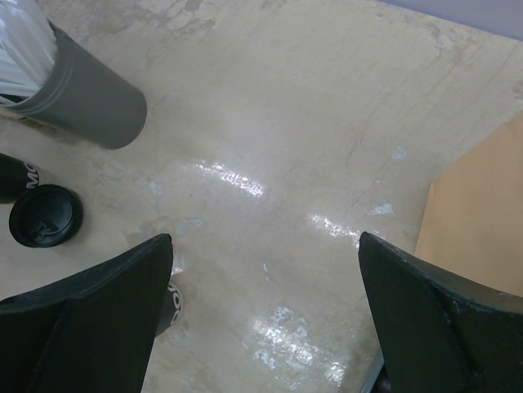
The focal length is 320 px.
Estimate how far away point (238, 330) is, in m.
0.40
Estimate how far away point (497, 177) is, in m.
0.20
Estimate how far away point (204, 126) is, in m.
0.45
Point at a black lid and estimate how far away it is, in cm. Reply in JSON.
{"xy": [46, 217], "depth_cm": 47.1}
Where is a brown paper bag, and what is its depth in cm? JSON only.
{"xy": [471, 233], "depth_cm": 22.4}
